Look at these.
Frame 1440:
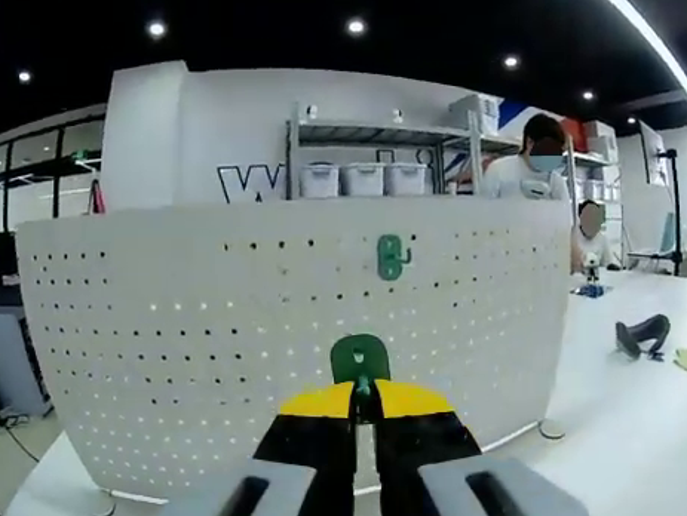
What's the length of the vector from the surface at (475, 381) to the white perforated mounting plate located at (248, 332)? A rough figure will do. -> 278 millimetres
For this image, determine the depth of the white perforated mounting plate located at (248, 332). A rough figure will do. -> 278 millimetres
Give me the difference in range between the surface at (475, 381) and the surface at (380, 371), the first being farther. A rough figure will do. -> 224 millimetres
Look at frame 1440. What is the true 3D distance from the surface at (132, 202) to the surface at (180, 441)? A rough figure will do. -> 2434 millimetres
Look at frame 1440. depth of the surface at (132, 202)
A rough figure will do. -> 2076 millimetres
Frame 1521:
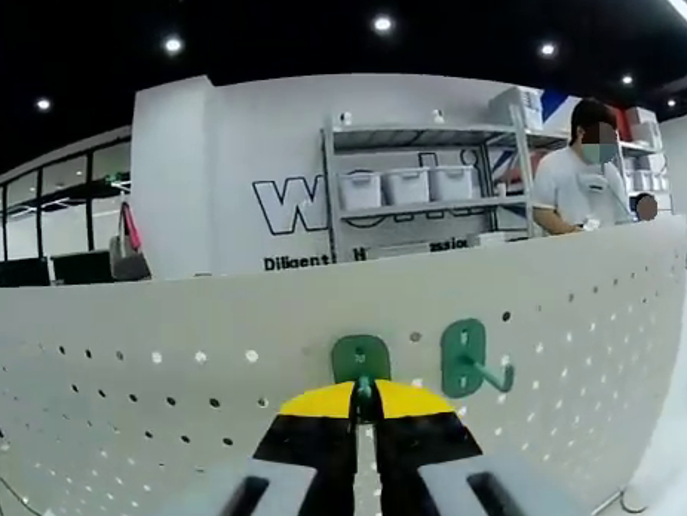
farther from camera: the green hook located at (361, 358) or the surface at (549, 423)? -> the surface at (549, 423)
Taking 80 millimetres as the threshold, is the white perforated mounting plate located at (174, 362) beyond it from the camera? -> yes
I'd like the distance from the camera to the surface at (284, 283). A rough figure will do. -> 135 millimetres
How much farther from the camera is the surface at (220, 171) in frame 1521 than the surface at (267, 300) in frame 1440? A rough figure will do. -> 2132 millimetres
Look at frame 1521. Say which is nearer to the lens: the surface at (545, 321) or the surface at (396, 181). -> the surface at (545, 321)
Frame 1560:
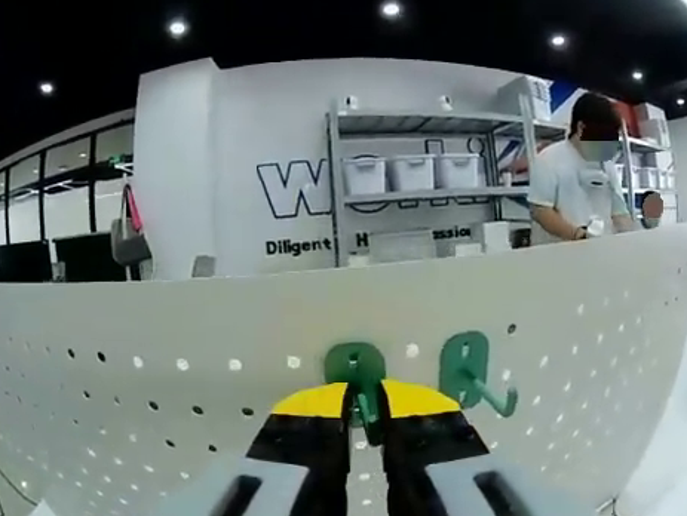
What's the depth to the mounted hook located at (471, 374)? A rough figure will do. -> 134 millimetres
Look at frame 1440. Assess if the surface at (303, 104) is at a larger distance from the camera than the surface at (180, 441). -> yes
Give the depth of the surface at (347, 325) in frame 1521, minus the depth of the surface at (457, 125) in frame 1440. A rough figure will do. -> -2587 millimetres
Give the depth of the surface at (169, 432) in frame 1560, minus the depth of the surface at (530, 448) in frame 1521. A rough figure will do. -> -32 millimetres
